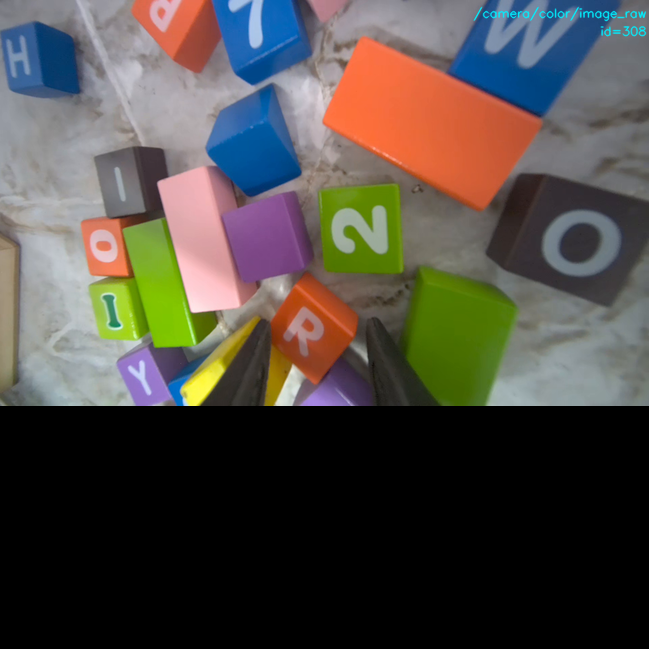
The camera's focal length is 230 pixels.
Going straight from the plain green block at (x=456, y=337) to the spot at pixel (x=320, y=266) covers 6 cm.
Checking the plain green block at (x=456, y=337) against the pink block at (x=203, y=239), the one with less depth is the plain green block.
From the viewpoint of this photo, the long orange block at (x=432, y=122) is 7 cm away.
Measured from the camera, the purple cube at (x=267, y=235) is 9 cm away.
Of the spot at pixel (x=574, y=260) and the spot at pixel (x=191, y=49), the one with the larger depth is the spot at pixel (x=191, y=49).
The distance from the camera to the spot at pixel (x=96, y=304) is 12 cm.
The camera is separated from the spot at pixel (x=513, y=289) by 8 cm.
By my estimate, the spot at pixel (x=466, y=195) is 7 cm from the camera.
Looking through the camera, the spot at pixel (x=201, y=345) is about 13 cm away.
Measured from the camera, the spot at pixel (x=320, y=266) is 10 cm away.
